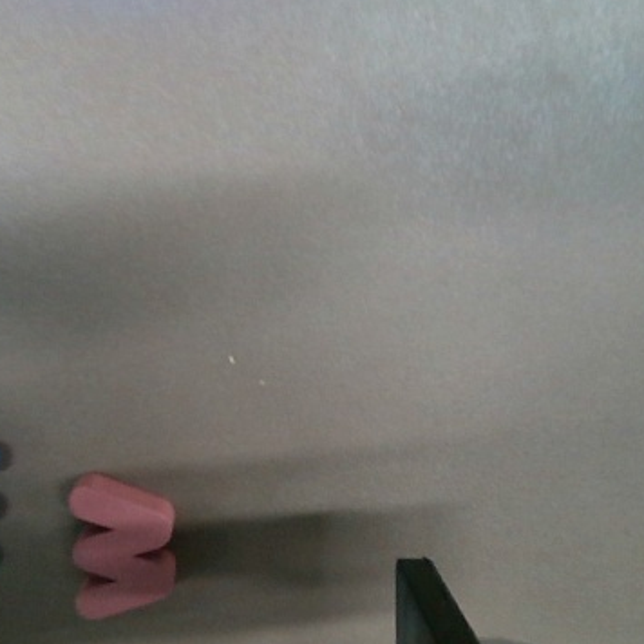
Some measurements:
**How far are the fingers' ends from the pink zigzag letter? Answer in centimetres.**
1.8 centimeters

